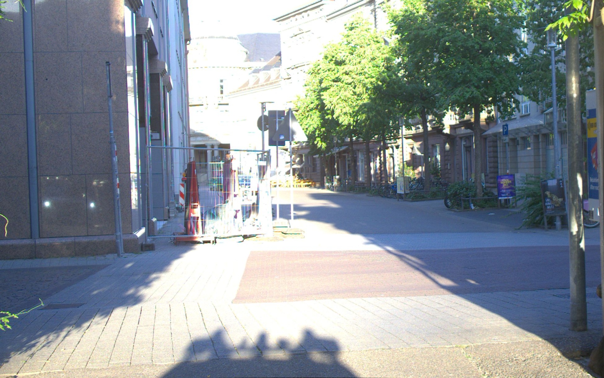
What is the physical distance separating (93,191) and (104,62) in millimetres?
2432

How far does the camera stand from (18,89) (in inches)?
795

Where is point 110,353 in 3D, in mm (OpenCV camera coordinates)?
(-1537, 1351, 8723)

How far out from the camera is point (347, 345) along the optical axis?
8751 millimetres

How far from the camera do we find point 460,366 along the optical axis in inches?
301

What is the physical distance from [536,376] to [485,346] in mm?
1054

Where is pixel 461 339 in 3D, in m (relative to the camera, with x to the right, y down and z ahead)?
(1.30, 1.23, 8.63)

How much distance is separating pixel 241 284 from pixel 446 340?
254 inches

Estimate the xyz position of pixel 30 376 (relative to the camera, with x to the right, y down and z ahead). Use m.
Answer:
(-1.98, 1.39, 7.91)

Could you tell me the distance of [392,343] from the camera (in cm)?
853

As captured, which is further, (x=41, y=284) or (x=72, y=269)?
(x=72, y=269)

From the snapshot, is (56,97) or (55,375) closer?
(55,375)

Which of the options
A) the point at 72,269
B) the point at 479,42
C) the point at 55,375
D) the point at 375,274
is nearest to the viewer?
the point at 55,375

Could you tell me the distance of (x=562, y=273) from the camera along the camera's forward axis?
14654 mm

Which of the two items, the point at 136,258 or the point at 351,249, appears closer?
the point at 136,258

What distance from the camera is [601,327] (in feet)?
29.5

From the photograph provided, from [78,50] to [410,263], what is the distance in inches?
304

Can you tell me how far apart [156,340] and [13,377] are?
1.82 meters

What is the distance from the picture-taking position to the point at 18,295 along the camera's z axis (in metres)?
14.5

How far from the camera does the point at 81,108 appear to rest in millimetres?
20430

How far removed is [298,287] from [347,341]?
17.8ft

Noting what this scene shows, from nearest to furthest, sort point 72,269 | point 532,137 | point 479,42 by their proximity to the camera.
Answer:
point 72,269
point 479,42
point 532,137

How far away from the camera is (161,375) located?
7.62m
